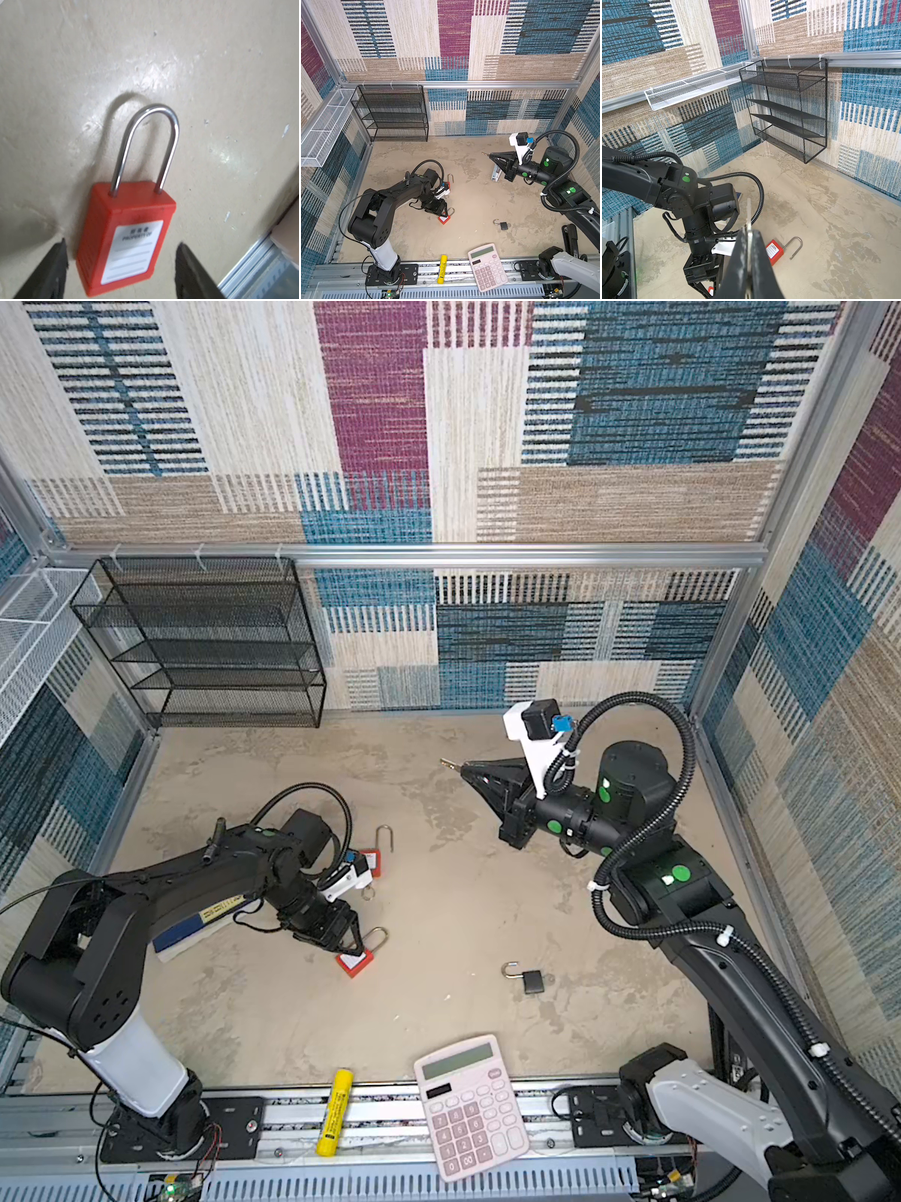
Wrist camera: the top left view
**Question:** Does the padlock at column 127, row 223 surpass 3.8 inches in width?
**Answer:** no

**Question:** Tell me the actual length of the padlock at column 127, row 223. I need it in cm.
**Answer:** My estimate is 8.9 centimetres.

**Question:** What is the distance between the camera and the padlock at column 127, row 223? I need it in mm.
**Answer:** The depth is 96 millimetres.

